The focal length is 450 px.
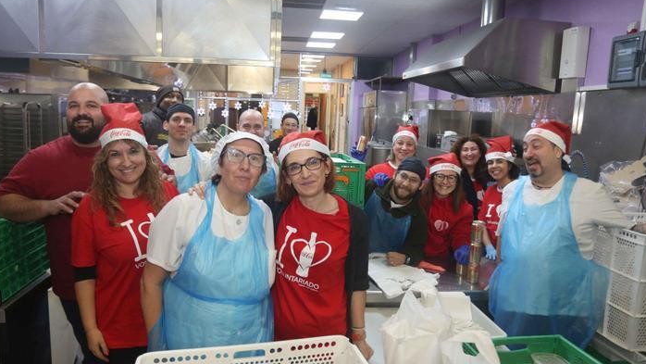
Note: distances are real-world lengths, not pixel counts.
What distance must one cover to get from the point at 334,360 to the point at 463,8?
5743 millimetres

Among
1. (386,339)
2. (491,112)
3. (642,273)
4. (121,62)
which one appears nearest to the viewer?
(386,339)

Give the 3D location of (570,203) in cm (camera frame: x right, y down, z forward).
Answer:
(111, 10, 208)

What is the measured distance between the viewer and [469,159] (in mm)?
3390

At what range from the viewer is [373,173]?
132 inches

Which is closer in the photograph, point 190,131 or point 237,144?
point 237,144

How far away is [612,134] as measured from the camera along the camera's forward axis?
3.60m

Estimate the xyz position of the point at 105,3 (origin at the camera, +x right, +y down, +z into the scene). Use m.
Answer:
(-1.37, -1.12, 2.84)

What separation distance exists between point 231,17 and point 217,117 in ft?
17.4

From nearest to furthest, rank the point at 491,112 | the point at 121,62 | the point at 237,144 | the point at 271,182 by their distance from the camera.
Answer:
the point at 237,144 → the point at 271,182 → the point at 121,62 → the point at 491,112

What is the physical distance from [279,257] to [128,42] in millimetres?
2102

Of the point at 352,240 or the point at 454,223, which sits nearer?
the point at 352,240

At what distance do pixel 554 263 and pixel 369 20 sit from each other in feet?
17.9

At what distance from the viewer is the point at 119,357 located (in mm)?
1659

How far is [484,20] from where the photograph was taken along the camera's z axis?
5087mm

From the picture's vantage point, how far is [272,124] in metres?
8.64

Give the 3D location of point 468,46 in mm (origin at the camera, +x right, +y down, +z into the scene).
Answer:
(1403, -1301, 4454)

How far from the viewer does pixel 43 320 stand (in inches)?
77.6

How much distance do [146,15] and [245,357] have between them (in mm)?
2609

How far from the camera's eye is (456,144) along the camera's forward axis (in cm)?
347

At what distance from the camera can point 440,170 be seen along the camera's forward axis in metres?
2.76

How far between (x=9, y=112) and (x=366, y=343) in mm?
3118

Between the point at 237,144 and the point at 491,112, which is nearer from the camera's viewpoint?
the point at 237,144
